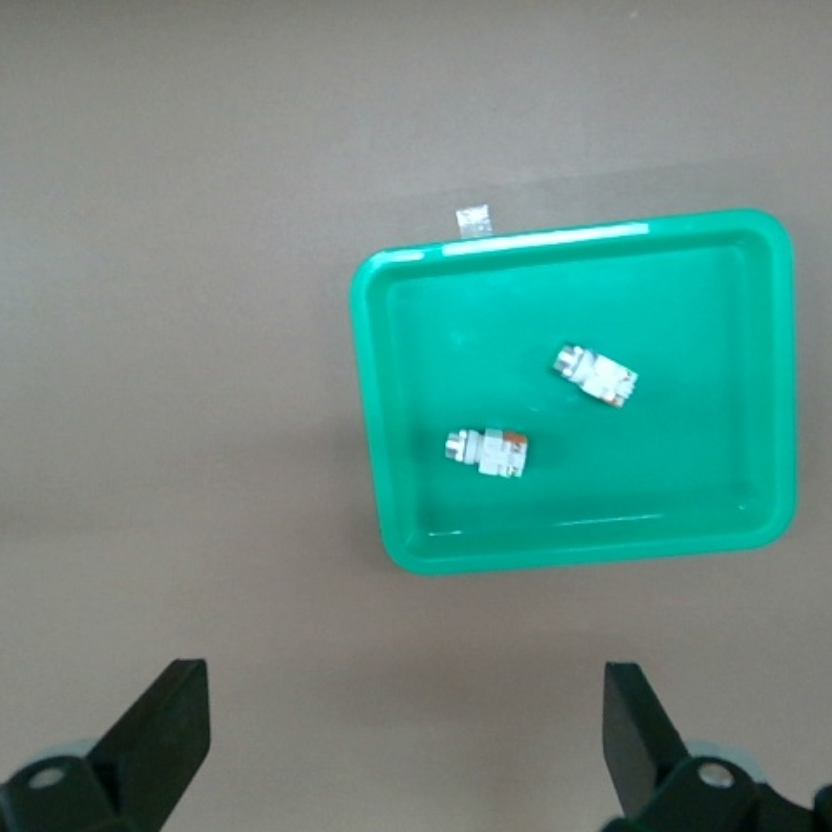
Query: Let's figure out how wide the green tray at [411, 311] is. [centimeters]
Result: About 33.6 centimeters.
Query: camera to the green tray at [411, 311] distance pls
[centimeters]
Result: It's 54.8 centimeters away.
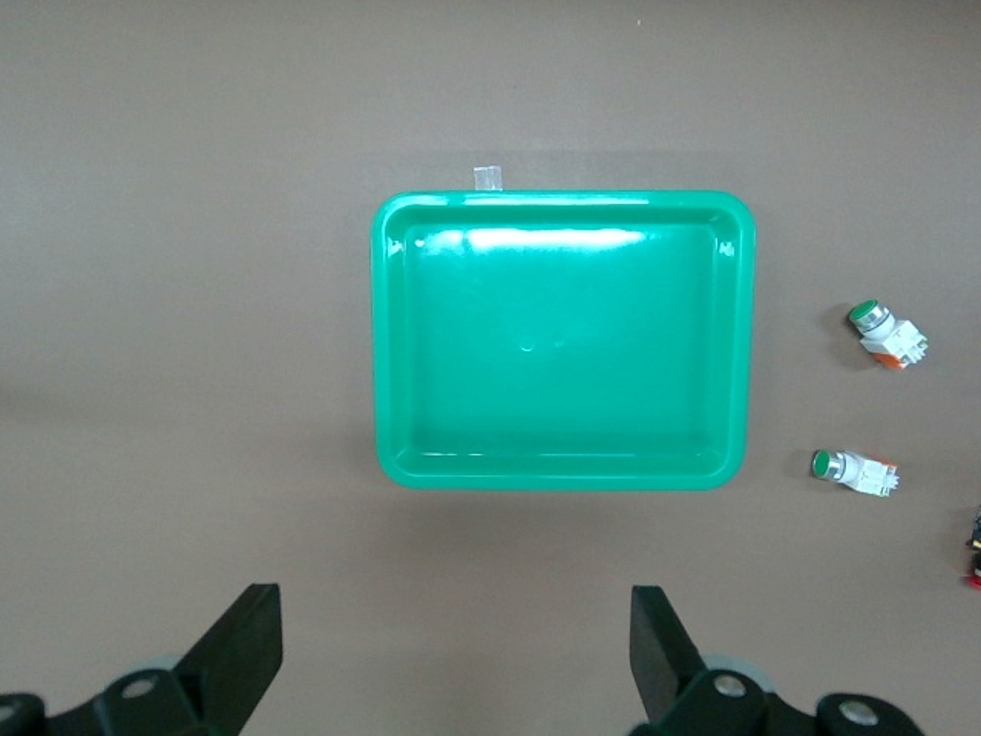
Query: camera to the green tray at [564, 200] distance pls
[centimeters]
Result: It's 51.2 centimeters away.
